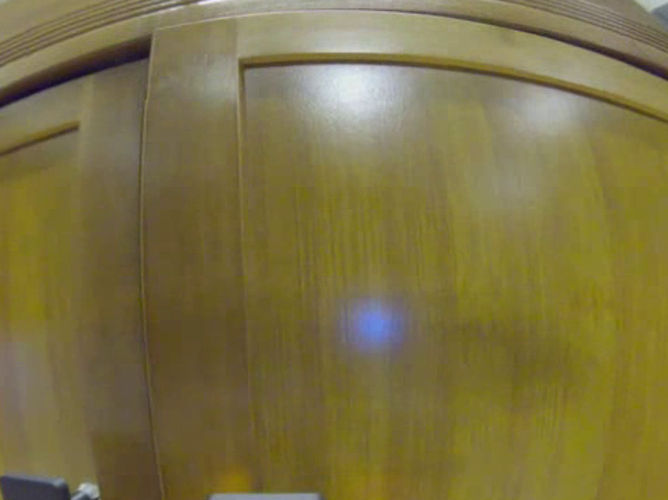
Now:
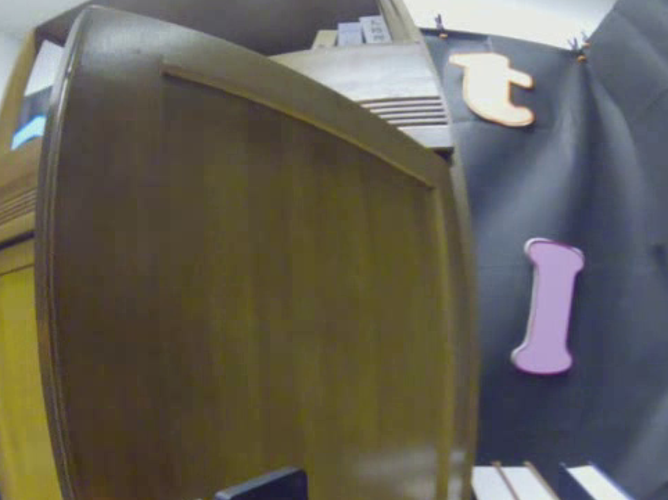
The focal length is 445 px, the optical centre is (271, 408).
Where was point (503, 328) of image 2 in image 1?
hidden
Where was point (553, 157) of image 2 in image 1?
hidden
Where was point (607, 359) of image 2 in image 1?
hidden
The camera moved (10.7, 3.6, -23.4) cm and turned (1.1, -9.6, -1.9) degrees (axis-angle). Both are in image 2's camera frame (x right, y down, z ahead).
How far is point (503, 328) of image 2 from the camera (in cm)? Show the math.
Same point in image 1: hidden, so can't triangulate
Depth by eye: about 78.1 cm
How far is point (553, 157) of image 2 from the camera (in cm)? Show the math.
Same point in image 1: hidden, so can't triangulate
Depth by eye: about 64.9 cm
